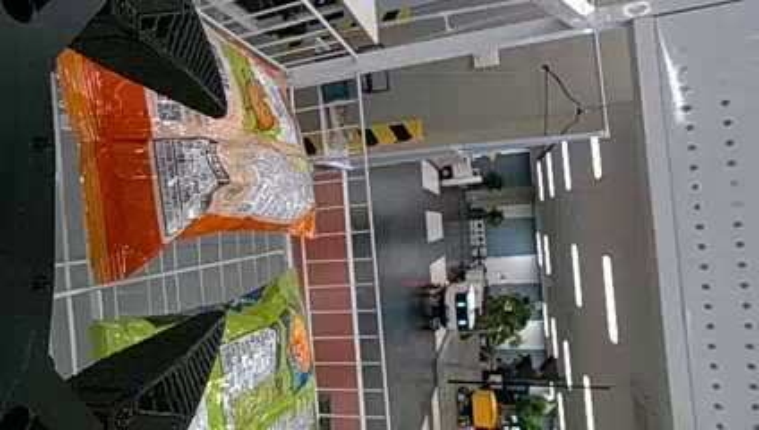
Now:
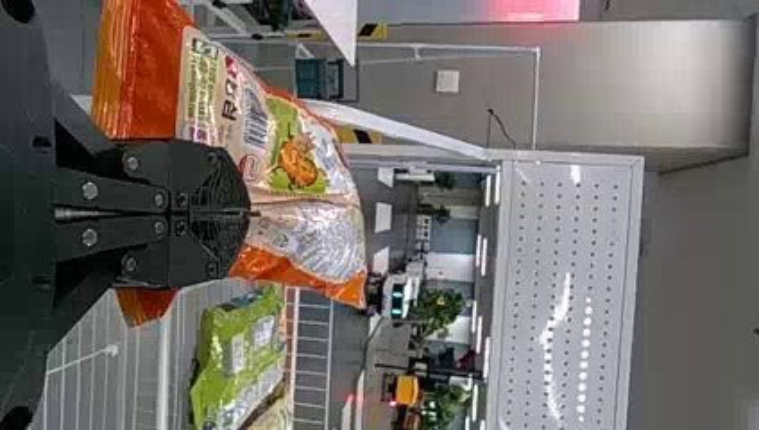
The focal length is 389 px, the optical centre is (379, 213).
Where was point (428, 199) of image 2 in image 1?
[478, 203]
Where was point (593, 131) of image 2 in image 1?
hidden
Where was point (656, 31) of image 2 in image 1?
out of view
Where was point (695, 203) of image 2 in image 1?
out of view
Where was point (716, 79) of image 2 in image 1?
out of view
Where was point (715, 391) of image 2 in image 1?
out of view
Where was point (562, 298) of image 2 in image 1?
out of view
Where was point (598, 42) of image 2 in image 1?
out of view
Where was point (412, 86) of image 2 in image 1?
[447, 67]
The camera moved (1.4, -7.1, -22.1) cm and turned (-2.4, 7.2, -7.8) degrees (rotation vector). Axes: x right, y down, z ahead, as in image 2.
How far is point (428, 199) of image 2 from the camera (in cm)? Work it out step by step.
Match in image 1: (478, 203)
Lens distortion: small
Without the rotation = (478, 203) rotated by (2.4, -7.2, 7.8) degrees = (429, 197)
Parallax in y = 197 - 199 = -2 px, too small to triangulate
Estimated depth ~ 1293.7 cm
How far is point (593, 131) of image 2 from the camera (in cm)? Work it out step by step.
Match in image 1: hidden, so can't triangulate
Estimated depth ~ 204.4 cm
